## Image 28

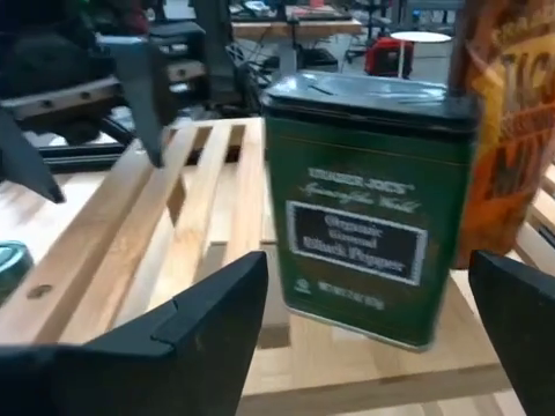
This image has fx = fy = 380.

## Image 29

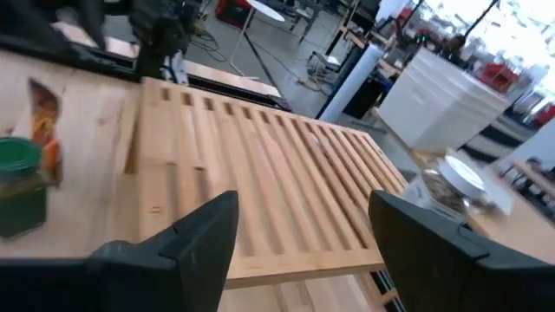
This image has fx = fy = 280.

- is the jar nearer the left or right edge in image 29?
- left
